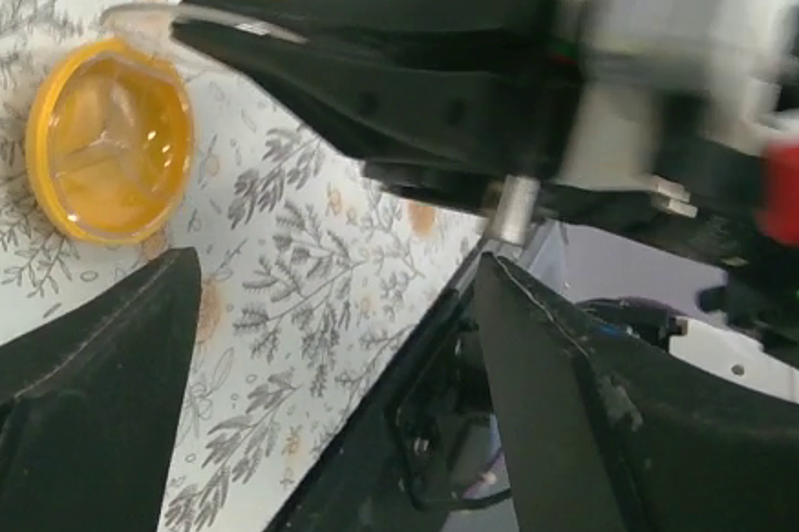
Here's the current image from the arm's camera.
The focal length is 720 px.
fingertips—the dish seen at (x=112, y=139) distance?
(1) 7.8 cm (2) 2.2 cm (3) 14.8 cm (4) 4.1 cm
3
